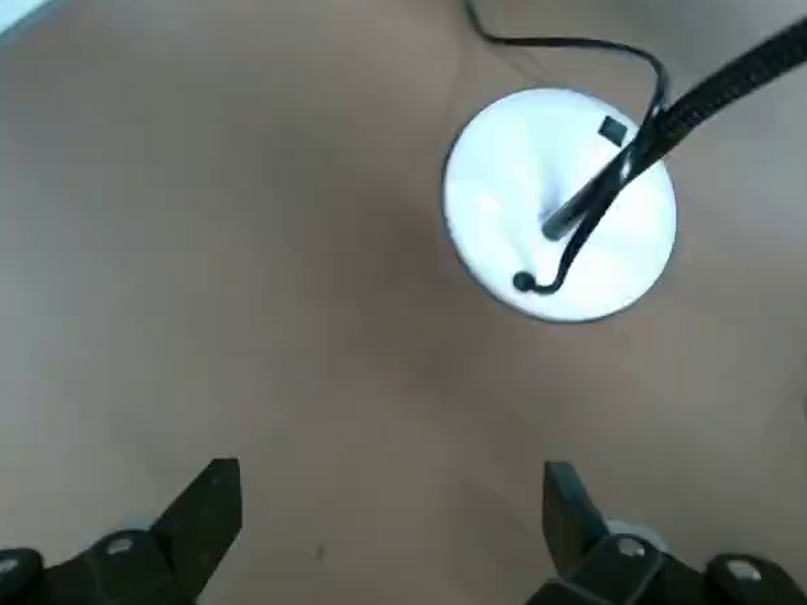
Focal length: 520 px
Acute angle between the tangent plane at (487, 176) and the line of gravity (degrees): 84°
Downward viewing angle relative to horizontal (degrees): 75°
